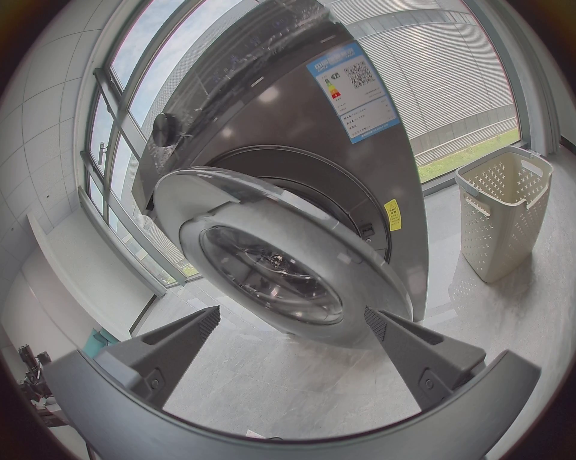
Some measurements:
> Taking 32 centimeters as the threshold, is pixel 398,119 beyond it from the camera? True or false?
false
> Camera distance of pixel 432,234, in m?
Close to 0.591 meters.
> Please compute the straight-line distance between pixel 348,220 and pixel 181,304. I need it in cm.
They're about 234.6 centimeters apart.
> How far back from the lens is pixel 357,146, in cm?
About 16.7 centimeters from the camera.
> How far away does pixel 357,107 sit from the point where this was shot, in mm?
The camera is 139 millimeters from pixel 357,107.
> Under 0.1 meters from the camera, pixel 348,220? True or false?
false
